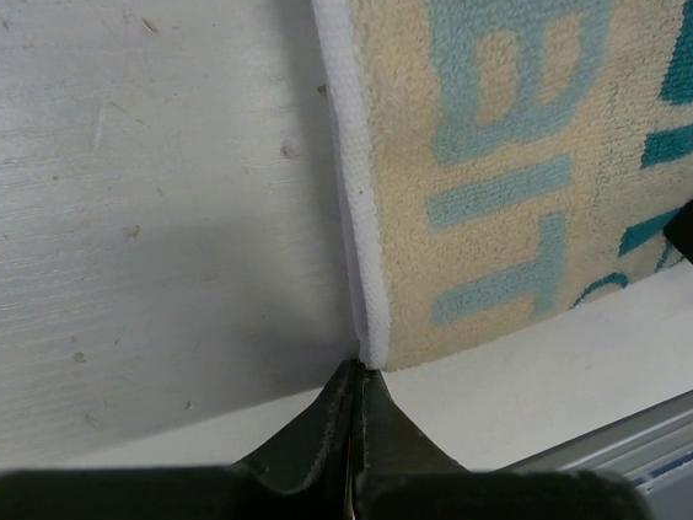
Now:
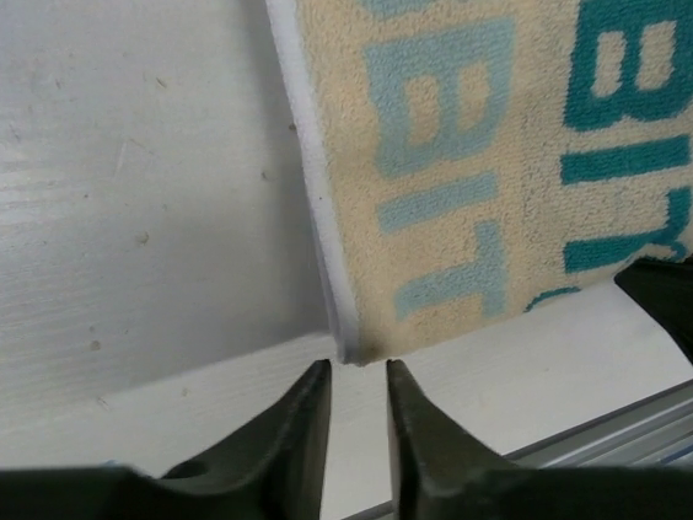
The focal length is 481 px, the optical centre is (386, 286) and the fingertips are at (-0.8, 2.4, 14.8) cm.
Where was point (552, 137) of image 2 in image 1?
[643, 113]
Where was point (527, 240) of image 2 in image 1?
[591, 230]
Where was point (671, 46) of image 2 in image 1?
out of view
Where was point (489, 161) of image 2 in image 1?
[565, 143]
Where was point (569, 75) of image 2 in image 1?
[678, 33]
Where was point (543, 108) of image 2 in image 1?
[639, 77]
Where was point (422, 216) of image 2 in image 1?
[479, 211]
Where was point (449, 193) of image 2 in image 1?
[514, 183]
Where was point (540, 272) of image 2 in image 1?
[596, 262]
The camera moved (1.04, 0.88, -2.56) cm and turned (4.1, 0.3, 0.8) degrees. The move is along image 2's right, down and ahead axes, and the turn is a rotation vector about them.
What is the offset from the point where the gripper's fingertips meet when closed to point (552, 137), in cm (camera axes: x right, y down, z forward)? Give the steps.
Same point in image 1: (643, 113)
Lens distortion: small
With the camera's turn undone = (643, 113) rotated by (-4.1, -0.3, -0.8) degrees = (632, 148)
Parallax in x = 632 - 552 = 80 px
Pixels from centre = 632 - 386 = 246 px
Depth = (focal length * move right - pixels from centre * move ahead) / parallax = (481 * 1.04 - 246 * (-2.56)) / 80 = (500.24 - (-629.76)) / 80 = 1130 / 80 = 14.1 cm
Right of the camera = (x - centre x) * depth / focal length = (552 - 386) * 14.1 / 481 = 4.9 cm
Down from the camera = (y - centre y) * depth / focal length = (137 - 286) * 14.1 / 481 = -4.4 cm
Offset = (right, down, depth) - fingertips = (4.9, -4.4, 14.1) - (-0.8, 2.4, 14.8) = (5.7, -6.8, -0.7) cm
Is that point where the fingertips would close? no
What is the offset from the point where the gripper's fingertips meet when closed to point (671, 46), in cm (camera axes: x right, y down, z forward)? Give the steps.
Same point in image 1: out of view, so can't triangulate
Depth by eye ~ 13.3 cm
Right of the camera ~ 8.0 cm
Down from the camera ~ -6.8 cm
Offset = (right, down, depth) - fingertips = (8.0, -6.8, 13.3) - (-0.8, 2.4, 14.8) = (8.8, -9.2, -1.5) cm
Is that point where the fingertips would close? no
